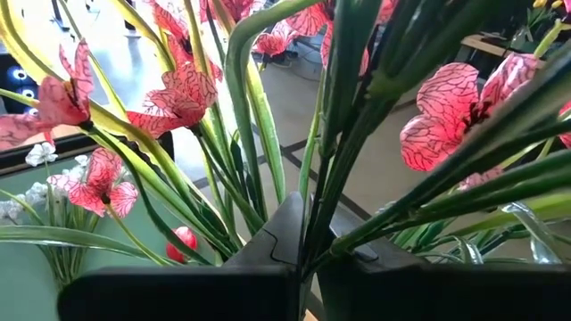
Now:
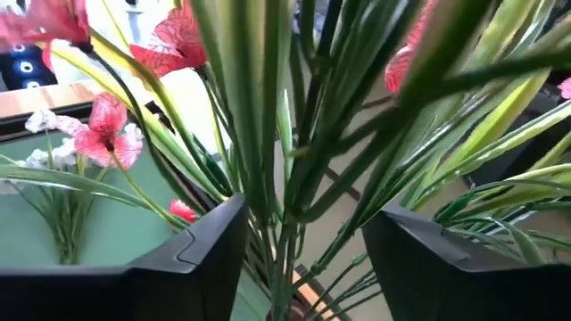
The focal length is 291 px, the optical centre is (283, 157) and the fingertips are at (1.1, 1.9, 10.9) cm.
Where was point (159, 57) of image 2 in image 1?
[155, 121]
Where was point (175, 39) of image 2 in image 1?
[170, 104]
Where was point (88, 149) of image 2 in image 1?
[84, 202]
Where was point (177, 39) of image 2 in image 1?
[171, 104]
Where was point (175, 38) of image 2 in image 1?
[170, 103]
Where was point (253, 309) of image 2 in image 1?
out of view
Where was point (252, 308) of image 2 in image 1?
out of view
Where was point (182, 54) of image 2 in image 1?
[177, 116]
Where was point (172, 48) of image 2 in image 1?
[167, 112]
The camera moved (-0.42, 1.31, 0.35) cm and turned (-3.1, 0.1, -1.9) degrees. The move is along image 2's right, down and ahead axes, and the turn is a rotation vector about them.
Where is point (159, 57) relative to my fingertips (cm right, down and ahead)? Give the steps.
Match in image 1: (155, 121)
Lens distortion: small
Without the rotation = (155, 121) rotated by (3.1, -0.1, 1.9) degrees = (155, 101)
Parallax in y = 101 - 57 = 44 px
Pixels from centre = 101 - 157 = -56 px
Depth = (focal length × move down - pixels from centre × move ahead) / parallax = (291 × 1.31 - (-56) × 0.35) / 44 = (381.21 - (-19.6)) / 44 = 400.81 / 44 = 9.1 cm
Right of the camera = (x - centre x) × depth / focal length = (159 - 283) × 9.1 / 291 = -3.9 cm
Down from the camera = (y - centre y) × depth / focal length = (57 - 157) × 9.1 / 291 = -3.1 cm
From the fingertips = (right, down, depth) - fingertips = (-3.9, -3.1, 9.1) - (1.1, 1.9, 10.9) = (-5.0, -5.0, -1.8) cm
Between the fingers? no
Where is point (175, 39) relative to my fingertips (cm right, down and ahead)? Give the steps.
Match in image 1: (170, 104)
Lens distortion: small
Without the rotation = (170, 104) rotated by (3.1, -0.1, 1.9) degrees = (170, 84)
Parallax in y = 84 - 39 = 45 px
Pixels from centre = 84 - 157 = -73 px
Depth = (focal length × move down - pixels from centre × move ahead) / parallax = (291 × 1.31 - (-73) × 0.35) / 45 = (381.21 - (-25.55)) / 45 = 406.76 / 45 = 9.0 cm
Right of the camera = (x - centre x) × depth / focal length = (175 - 283) × 9.0 / 291 = -3.3 cm
Down from the camera = (y - centre y) × depth / focal length = (39 - 157) × 9.0 / 291 = -3.6 cm
From the fingertips = (right, down, depth) - fingertips = (-3.3, -3.6, 9.0) - (1.1, 1.9, 10.9) = (-4.4, -5.5, -1.9) cm
Between the fingers? no
